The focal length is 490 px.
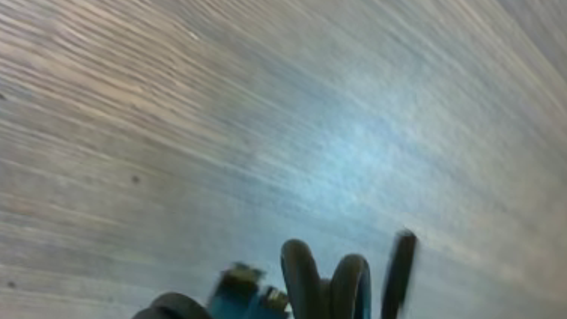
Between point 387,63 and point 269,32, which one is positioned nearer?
point 269,32

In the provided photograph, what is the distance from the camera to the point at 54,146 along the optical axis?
21.5 cm

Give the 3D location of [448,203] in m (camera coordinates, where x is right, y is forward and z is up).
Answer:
(0.118, 0.339, -0.032)

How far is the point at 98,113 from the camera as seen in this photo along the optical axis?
0.710 feet

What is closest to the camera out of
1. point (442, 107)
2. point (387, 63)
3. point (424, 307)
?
point (387, 63)

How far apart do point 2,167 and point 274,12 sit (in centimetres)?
13.4

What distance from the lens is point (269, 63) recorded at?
0.24 metres

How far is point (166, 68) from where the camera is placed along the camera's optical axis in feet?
0.72

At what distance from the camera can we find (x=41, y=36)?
0.644 feet

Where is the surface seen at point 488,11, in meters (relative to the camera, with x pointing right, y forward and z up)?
(0.119, 0.282, 0.086)

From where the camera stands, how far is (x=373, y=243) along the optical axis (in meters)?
0.32

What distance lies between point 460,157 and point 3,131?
0.26 meters

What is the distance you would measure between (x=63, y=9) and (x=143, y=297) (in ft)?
0.48

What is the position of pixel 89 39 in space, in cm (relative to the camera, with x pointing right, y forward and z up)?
(-7.7, 20.4, 4.7)

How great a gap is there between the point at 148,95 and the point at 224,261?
4.13 inches

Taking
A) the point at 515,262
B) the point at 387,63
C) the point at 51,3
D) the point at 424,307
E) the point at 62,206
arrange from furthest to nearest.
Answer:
the point at 515,262 > the point at 424,307 > the point at 387,63 > the point at 62,206 > the point at 51,3

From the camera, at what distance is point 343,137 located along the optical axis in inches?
10.86

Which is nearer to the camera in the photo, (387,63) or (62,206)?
(62,206)

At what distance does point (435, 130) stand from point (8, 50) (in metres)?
0.23

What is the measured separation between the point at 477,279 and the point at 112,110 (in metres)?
0.32

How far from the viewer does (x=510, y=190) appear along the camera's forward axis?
363mm

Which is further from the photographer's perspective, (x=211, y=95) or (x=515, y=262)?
(x=515, y=262)

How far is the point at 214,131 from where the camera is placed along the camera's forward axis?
24.2cm
